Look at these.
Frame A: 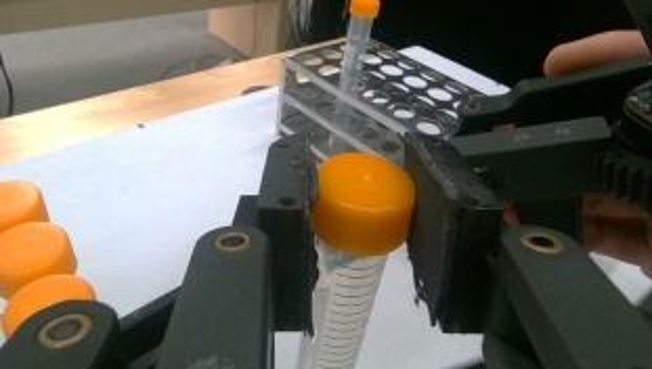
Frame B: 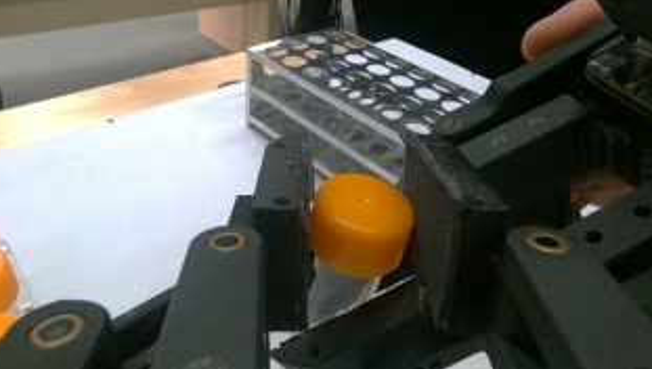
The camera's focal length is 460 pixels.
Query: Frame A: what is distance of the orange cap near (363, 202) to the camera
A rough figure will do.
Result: 8 cm
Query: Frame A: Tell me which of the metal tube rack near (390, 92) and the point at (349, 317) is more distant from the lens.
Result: the metal tube rack near (390, 92)
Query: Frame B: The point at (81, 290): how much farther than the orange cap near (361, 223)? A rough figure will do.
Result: 16 cm
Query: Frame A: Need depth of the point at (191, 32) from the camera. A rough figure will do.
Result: 231 cm
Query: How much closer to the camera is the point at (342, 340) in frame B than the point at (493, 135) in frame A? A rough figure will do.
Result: 4 cm
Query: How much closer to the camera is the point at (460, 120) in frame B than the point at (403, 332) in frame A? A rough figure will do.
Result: 13 cm
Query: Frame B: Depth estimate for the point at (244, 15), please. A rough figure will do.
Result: 178 cm
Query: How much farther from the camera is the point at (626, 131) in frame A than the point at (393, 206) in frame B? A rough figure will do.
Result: 2 cm
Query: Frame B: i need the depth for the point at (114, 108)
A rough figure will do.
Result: 44 cm
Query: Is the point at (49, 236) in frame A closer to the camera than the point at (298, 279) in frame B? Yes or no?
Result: no
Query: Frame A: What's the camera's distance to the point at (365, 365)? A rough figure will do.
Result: 24 cm
